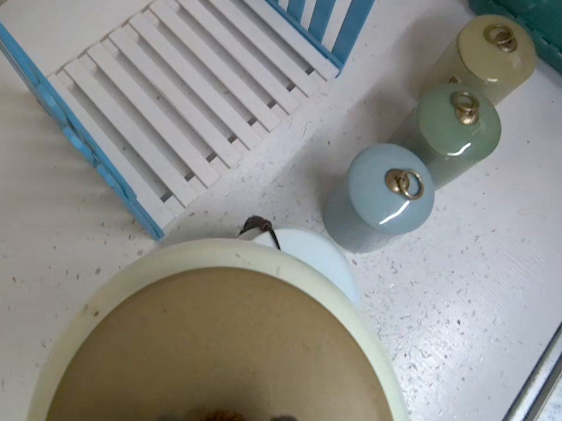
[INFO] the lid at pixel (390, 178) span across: 78 mm.
